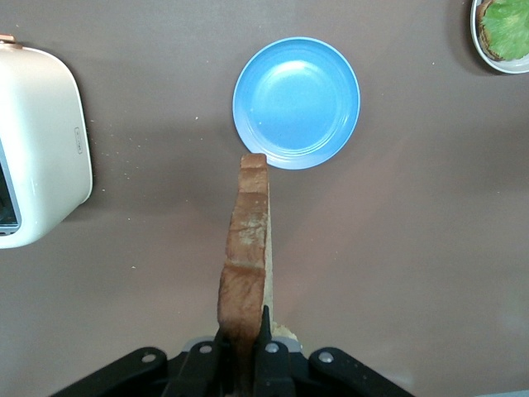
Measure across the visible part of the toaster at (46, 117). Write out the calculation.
Actual size ≈ 23.7 cm
Edges: (46, 53), (46, 233)
Size in pixels = 233 − 53 = 180 px
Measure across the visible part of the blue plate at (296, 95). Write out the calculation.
Actual size ≈ 19.7 cm
Edges: (243, 68), (349, 136)
Size in pixels = √((349 − 243)² + (136 − 68)²) = 126 px
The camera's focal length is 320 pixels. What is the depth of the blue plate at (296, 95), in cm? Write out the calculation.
Depth = focal length × actual size ÷ size in pixels = 320 × 19.7 ÷ 126 = 50.0 cm
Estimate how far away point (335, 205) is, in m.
0.595
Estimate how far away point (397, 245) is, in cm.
64.9
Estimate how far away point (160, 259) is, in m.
0.595
